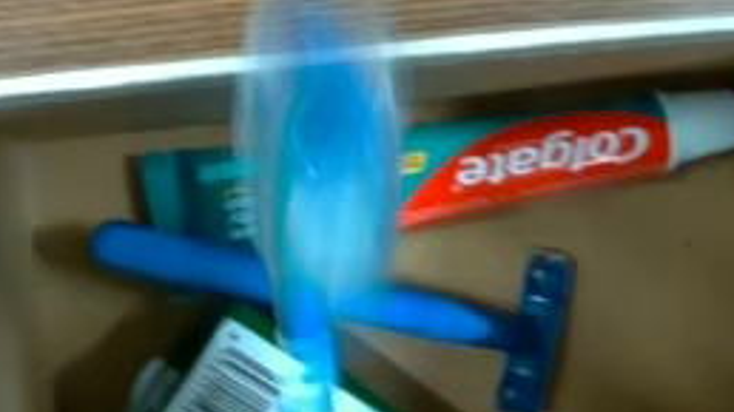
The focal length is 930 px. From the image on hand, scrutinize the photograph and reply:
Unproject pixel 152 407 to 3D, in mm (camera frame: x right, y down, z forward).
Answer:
(-46, 44, 201)

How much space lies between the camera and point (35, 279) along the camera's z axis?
0.216m

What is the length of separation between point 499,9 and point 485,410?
0.340 feet

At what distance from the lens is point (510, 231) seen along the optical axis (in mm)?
239

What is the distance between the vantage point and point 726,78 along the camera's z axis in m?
0.228

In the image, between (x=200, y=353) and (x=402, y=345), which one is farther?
(x=402, y=345)

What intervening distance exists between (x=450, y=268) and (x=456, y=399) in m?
0.034

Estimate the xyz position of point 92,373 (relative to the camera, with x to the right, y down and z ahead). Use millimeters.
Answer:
(-64, 40, 219)

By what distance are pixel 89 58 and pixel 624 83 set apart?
0.127m

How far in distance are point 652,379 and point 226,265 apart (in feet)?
0.396

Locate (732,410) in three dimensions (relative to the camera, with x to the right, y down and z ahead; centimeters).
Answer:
(10.2, 5.7, 25.2)

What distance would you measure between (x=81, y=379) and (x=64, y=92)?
0.114 meters

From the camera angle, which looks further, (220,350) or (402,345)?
(402,345)

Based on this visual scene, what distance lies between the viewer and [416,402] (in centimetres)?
23.5

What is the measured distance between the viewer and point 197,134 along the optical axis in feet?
0.727

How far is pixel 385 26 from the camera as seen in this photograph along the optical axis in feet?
0.760

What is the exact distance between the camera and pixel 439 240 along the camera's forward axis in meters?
0.235

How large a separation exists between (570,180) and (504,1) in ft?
0.169

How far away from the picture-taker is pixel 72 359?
218 mm

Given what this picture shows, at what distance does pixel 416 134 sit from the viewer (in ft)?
0.695
